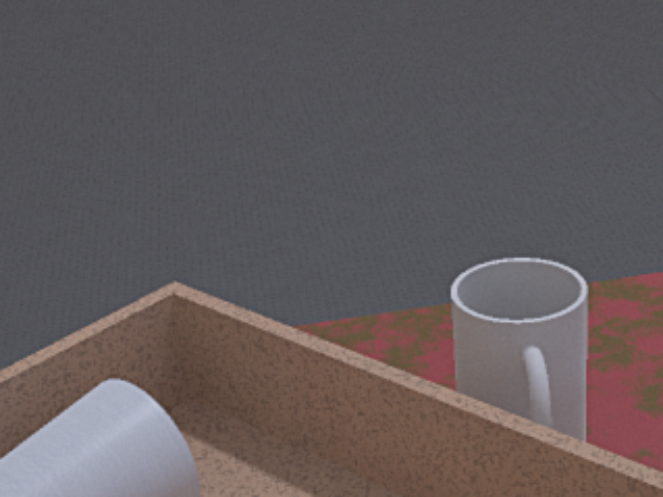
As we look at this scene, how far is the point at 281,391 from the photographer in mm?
708

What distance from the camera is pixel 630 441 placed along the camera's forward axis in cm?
69.6

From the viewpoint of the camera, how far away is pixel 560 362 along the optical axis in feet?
2.119

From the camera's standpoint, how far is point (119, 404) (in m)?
0.627

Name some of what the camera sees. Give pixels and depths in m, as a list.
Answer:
- mug (524, 348): 0.637 m

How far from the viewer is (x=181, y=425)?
751 millimetres

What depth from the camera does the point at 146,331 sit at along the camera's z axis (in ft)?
2.418
